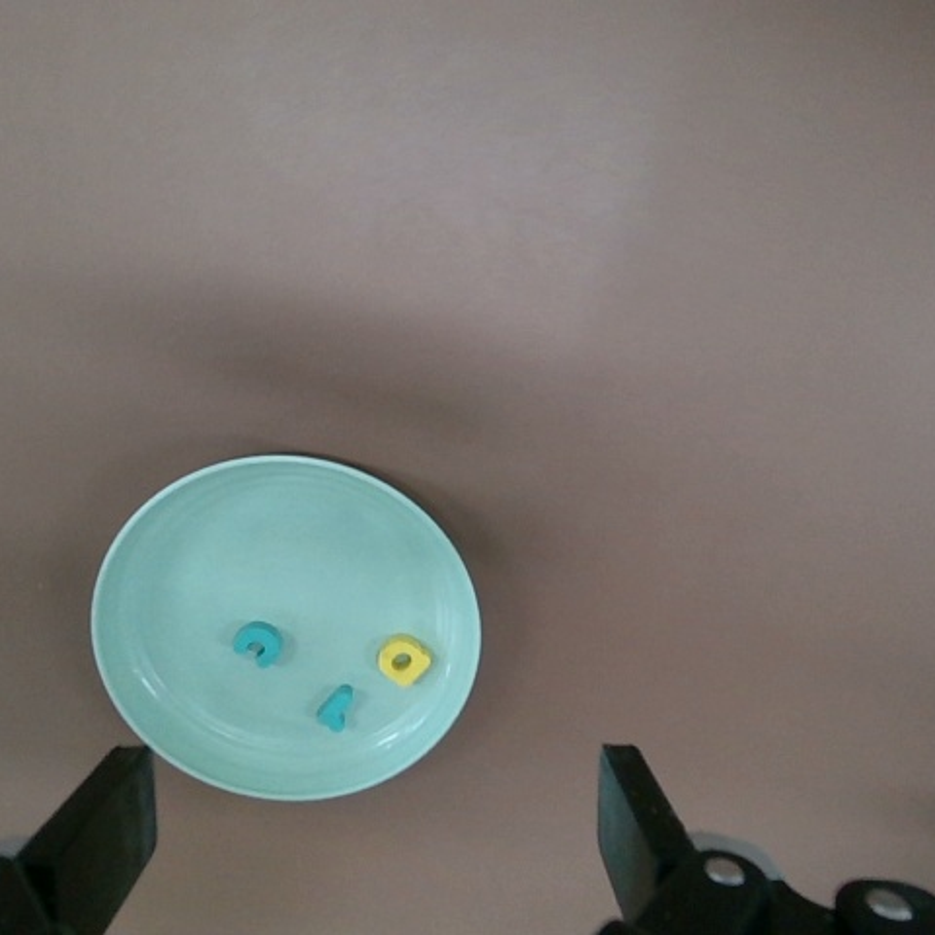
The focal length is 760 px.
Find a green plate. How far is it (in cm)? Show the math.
Position in the image: (306, 546)
Endpoints: (92, 628), (478, 628)
Size in pixels = 478 - 92 = 386 px
Physical size ~ 19.5 cm
Distance from the camera = focal length * physical size / size in pixels = 760 * 19.5 / 386 = 38.4 cm
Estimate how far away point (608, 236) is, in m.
0.36
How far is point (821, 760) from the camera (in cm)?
45.0
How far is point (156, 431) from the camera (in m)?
0.38
